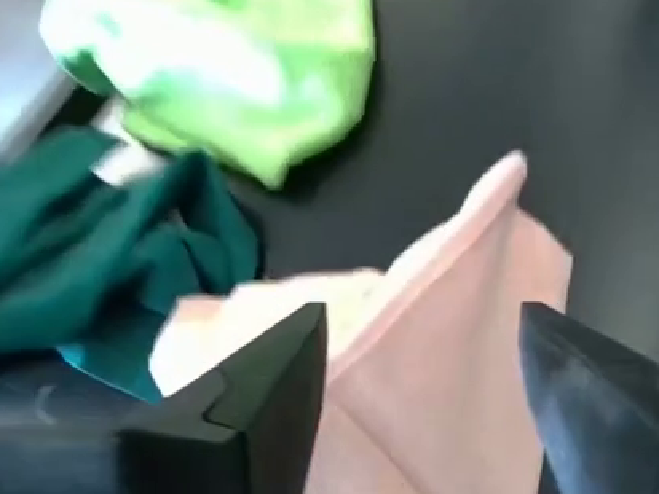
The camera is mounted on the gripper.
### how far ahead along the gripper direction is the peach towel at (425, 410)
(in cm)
2.9 cm.

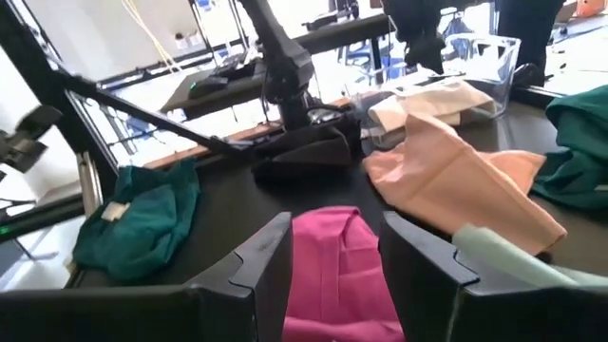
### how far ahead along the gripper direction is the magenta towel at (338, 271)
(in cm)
9.5 cm.

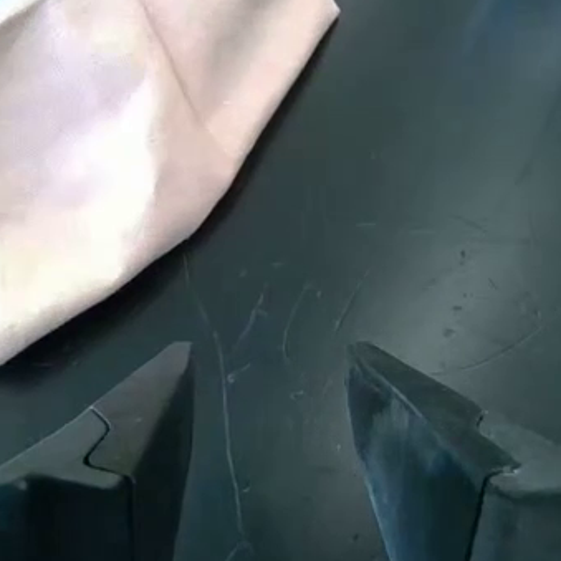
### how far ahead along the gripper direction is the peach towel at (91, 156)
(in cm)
11.1 cm.

